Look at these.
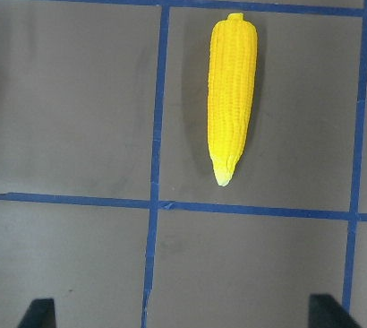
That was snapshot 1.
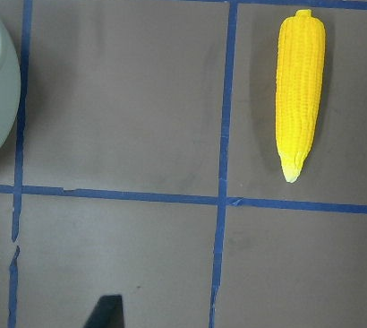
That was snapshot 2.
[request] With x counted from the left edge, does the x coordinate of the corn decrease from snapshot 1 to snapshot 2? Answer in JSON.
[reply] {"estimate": "no"}
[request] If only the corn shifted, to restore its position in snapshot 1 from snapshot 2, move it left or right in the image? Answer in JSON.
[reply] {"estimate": "left"}
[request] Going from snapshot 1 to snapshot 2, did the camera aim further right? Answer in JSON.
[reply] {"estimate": "no"}
